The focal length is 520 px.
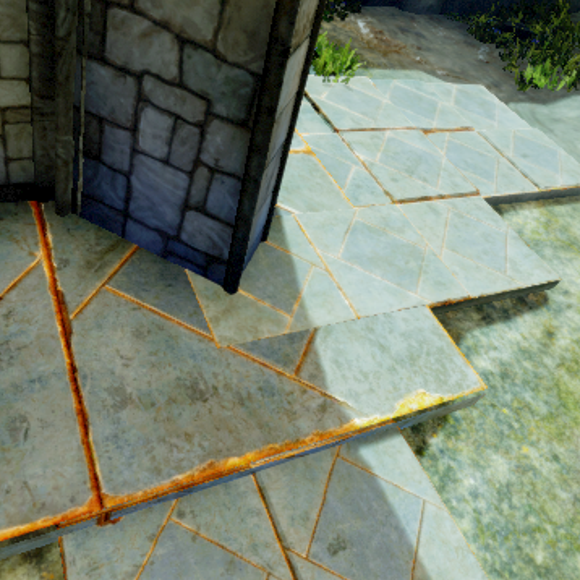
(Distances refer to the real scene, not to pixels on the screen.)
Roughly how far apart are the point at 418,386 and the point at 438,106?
14.8 feet

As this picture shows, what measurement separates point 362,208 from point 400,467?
234 centimetres

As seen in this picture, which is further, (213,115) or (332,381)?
(332,381)

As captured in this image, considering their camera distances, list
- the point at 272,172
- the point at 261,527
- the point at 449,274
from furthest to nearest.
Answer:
1. the point at 449,274
2. the point at 272,172
3. the point at 261,527

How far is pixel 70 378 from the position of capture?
2.92 m

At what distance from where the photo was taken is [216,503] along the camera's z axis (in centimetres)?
293

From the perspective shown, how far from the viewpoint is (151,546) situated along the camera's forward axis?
268 centimetres

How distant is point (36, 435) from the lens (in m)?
2.66

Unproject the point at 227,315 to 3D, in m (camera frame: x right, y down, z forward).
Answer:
(-0.45, 0.16, 3.58)

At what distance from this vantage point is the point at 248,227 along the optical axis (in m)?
3.27

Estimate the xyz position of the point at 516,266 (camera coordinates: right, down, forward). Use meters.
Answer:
(2.02, -0.24, 5.07)

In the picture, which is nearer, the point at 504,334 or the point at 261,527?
the point at 261,527

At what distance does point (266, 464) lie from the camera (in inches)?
121

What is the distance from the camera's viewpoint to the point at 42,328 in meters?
3.05

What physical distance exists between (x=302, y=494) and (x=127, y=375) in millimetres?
1231

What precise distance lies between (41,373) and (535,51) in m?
9.11

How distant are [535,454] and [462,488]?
73 centimetres

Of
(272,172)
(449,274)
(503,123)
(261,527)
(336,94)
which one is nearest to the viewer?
(261,527)

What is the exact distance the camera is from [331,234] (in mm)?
4494

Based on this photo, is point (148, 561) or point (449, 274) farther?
point (449, 274)

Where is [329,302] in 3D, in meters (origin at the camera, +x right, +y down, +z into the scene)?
(0.27, 0.08, 3.98)

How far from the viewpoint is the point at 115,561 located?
102 inches

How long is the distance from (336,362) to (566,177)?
4.60 m
